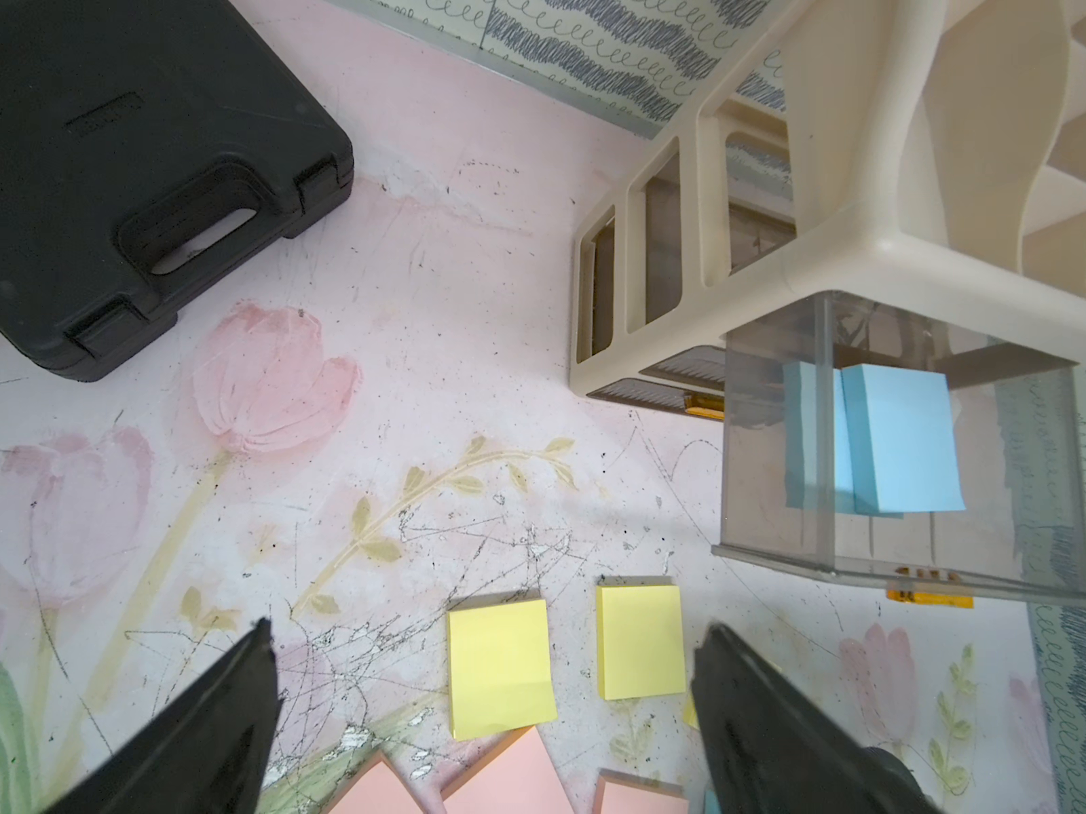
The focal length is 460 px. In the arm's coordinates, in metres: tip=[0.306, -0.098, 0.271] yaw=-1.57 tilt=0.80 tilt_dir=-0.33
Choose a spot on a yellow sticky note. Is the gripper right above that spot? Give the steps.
Yellow sticky note: at (499, 646)
Where the gripper would land: (376, 568)
Error right in the image ≈ 0.091 m
Error up in the image ≈ -0.051 m
Image right, in the arm's axes = (cos(yaw), sin(yaw)) = (cos(-1.57), sin(-1.57)) = (0.001, -1.000)
Image up, in the arm's axes = (-sin(yaw), cos(yaw)) = (1.000, 0.001)
Move = error right × image right + error up × image up = 0.091 × (0.001, -1.000) + (-0.051) × (1.000, 0.001) = (-0.051, -0.091) m
New position = tip + move = (0.306, -0.098) + (-0.051, -0.091) = (0.255, -0.189) m
Length of the move = √((-0.051)² + (-0.091)²) = 0.104 m
Lined up (within 0.02 m)? 0.104 ≥ 0.02, so no
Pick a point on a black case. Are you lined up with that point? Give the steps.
Black case: at (60, 133)
Where the gripper would land: (376, 568)
Error right in the image ≈ -0.201 m
Error up in the image ≈ 0.231 m
Image right, in the arm's axes = (cos(yaw), sin(yaw)) = (cos(-1.57), sin(-1.57)) = (0.001, -1.000)
Image up, in the arm's axes = (-sin(yaw), cos(yaw)) = (1.000, 0.001)
Move = error right × image right + error up × image up = -0.201 × (0.001, -1.000) + 0.231 × (1.000, 0.001) = (0.231, 0.201) m
New position = tip + move = (0.306, -0.098) + (0.231, 0.201) = (0.537, 0.103) m
Length of the move = √(0.231² + 0.201²) = 0.306 m
Lined up (within 0.02 m)? 0.306 ≥ 0.02, so no
